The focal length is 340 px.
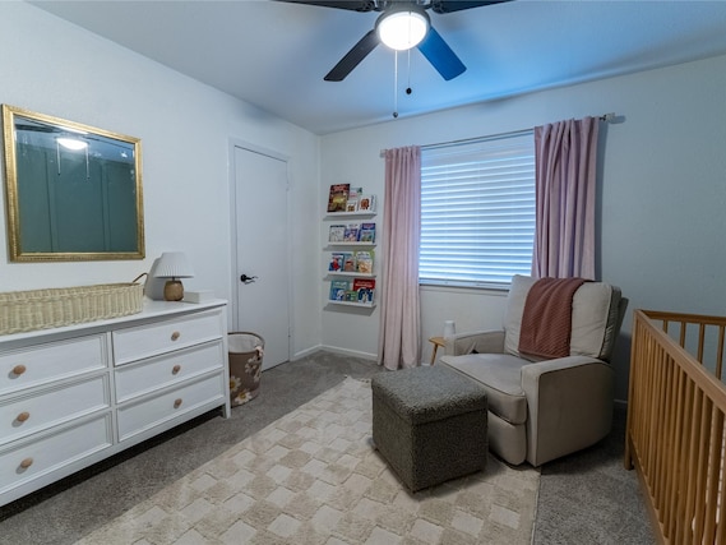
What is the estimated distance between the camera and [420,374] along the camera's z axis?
1.87 m

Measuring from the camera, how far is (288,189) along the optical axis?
3.34m

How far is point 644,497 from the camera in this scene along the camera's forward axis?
1412mm

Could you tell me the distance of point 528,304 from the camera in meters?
2.23

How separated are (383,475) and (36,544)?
141 cm

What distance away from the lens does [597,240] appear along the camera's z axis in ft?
7.86

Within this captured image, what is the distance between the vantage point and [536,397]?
1.64 meters

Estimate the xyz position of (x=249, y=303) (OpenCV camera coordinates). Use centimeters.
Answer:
(-99, 27, 302)

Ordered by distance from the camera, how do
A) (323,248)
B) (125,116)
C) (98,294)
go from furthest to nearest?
(323,248) → (125,116) → (98,294)

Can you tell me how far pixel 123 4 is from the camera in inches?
68.6

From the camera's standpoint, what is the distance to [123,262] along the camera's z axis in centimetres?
219

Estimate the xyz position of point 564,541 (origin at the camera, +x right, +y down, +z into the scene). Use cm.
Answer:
(79, 106, 129)

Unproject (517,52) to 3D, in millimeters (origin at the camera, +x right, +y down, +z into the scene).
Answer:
(948, -1341, 2031)

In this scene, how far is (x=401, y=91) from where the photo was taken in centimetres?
258

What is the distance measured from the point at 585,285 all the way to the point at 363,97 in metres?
2.12

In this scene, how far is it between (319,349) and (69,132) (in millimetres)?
2728

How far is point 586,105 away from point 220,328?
300 cm

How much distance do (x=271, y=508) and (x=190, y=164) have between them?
7.39 ft

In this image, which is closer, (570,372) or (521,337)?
(570,372)

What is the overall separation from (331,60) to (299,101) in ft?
2.32

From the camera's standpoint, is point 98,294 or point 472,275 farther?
point 472,275

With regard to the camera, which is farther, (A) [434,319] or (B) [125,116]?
(A) [434,319]

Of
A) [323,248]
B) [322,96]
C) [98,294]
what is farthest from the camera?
[323,248]
